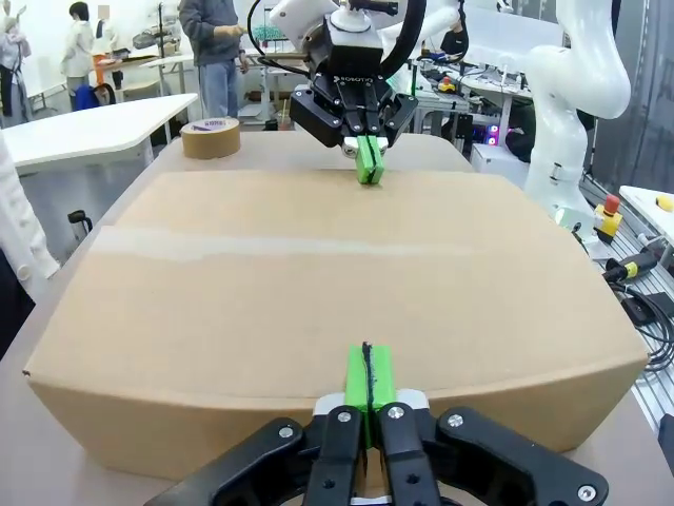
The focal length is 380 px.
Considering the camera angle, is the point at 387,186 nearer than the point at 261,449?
No

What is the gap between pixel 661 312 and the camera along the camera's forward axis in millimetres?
508

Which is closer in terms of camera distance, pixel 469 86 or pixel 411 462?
pixel 411 462

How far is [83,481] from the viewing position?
7.56 inches

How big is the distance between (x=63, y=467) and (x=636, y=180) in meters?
3.933

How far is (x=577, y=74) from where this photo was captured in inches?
19.69

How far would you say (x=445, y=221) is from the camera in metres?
0.267

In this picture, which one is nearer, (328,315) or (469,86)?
(328,315)

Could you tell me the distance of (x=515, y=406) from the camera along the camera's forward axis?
0.166m

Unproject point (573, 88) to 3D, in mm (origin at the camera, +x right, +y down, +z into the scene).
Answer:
(413, -293, 523)

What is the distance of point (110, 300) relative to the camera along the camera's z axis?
0.177 metres

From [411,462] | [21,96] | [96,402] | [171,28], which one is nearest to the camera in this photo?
[411,462]

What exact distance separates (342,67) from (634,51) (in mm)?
3556

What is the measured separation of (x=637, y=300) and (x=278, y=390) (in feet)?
2.324

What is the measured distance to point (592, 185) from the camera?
304.0 cm

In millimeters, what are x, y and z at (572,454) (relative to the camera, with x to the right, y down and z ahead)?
(177, 146, 218)

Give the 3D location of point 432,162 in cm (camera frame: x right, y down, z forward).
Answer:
(17.5, -17.0, 65.6)

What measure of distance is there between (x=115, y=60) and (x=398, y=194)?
423.5 centimetres

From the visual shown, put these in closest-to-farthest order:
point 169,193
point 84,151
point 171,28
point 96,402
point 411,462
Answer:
point 411,462 → point 96,402 → point 169,193 → point 84,151 → point 171,28

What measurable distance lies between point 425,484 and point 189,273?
0.536 ft

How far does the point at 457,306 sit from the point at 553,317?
0.061 m

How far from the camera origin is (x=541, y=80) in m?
0.597

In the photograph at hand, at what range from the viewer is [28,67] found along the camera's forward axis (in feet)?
10.112
